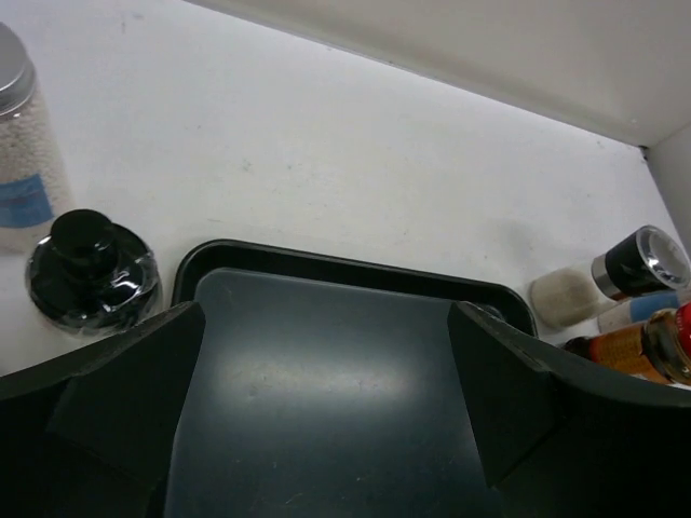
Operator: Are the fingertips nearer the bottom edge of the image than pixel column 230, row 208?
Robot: Yes.
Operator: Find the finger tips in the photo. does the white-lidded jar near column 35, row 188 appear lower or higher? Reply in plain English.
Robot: In the photo, the white-lidded jar near column 35, row 188 appears higher than the finger tips.
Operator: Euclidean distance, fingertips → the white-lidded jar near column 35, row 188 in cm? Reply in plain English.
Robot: About 20.6 cm.
